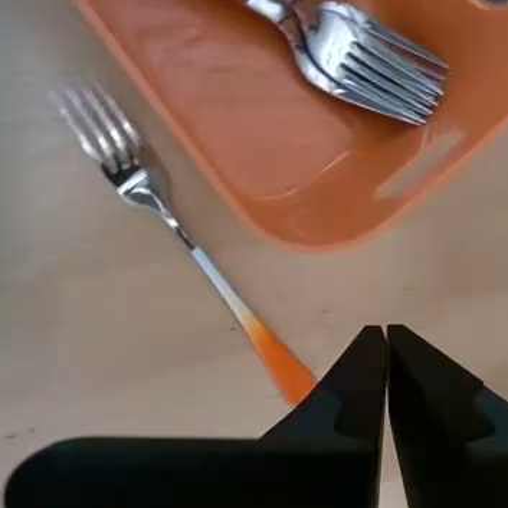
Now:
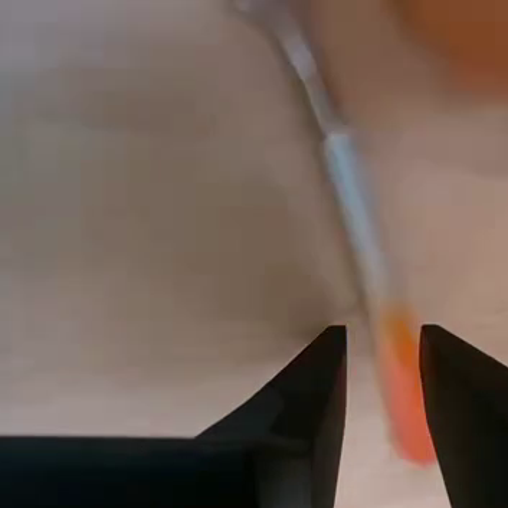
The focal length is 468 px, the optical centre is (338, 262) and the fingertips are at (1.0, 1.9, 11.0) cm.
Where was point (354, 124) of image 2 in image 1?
[203, 240]
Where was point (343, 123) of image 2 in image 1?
[197, 241]
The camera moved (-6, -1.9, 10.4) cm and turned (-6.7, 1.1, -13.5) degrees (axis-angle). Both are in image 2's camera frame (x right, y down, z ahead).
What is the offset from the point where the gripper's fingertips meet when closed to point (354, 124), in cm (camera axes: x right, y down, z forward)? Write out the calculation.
Match in image 1: (203, 240)
Lens distortion: small
Without the rotation = (203, 240) rotated by (6.7, -1.1, 13.5) degrees = (207, 152)
Shift in x = 207 − 354 = -147 px
Pixels from centre = 207 − 338 = -131 px
Depth = (focal length × move right − pixels from centre × move ahead) / shift = (468 × (-6) − (-131) × 10.4) / (-147) = (-2808 − (-1362.4)) / (-147) = -1445.6 / (-147) = 9.8 cm
Right of the camera = (x − centre x) × depth / focal length = (354 − 338) × 9.8 / 468 = 0.3 cm
Down from the camera = (y − centre y) × depth / focal length = (124 − 262) × 9.8 / 468 = -2.9 cm
From the fingertips = (right, down, depth) − fingertips = (0.3, -2.9, 9.8) − (1.0, 1.9, 11.0) = (-0.7, -4.8, -1.2) cm
Would the fingertips close on that exact spot? no
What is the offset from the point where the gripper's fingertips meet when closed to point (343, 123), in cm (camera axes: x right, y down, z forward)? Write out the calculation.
Match in image 1: (197, 241)
Lens distortion: small
Without the rotation = (197, 241) rotated by (6.7, -1.1, 13.5) degrees = (200, 151)
Shift in x = 200 − 343 = -143 px
Pixels from centre = 200 − 338 = -138 px
Depth = (focal length × move right − pixels from centre × move ahead) / shift = (468 × (-6) − (-138) × 10.4) / (-143) = (-2808 − (-1435.2)) / (-143) = -1372.8 / (-143) = 9.6 cm
Right of the camera = (x − centre x) × depth / focal length = (343 − 338) × 9.6 / 468 = 0.1 cm
Down from the camera = (y − centre y) × depth / focal length = (123 − 262) × 9.6 / 468 = -2.9 cm
From the fingertips = (right, down, depth) − fingertips = (0.1, -2.9, 9.6) − (1.0, 1.9, 11.0) = (-0.9, -4.8, -1.4) cm
Would the fingertips close on that exact spot? no
